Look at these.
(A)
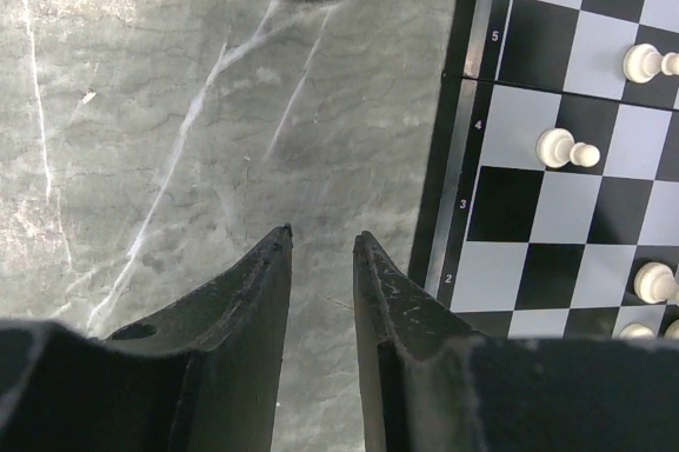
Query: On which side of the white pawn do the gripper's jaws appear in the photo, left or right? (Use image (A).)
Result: left
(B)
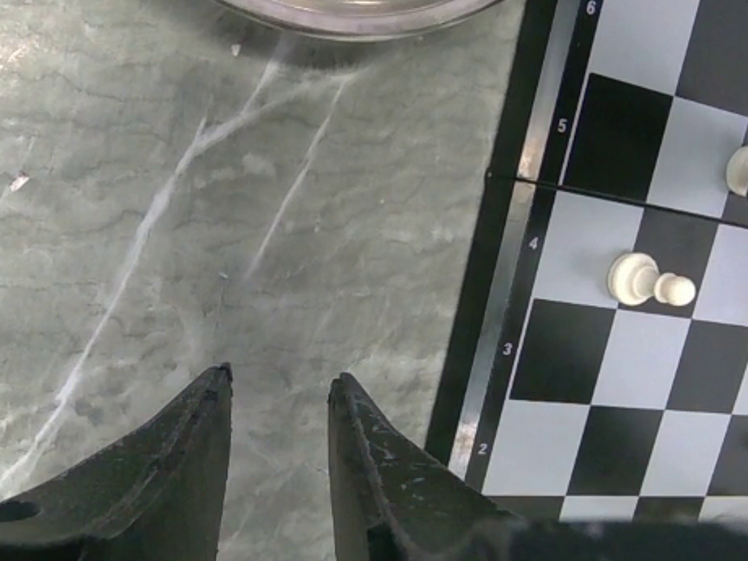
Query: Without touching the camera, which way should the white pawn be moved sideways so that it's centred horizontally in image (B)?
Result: left
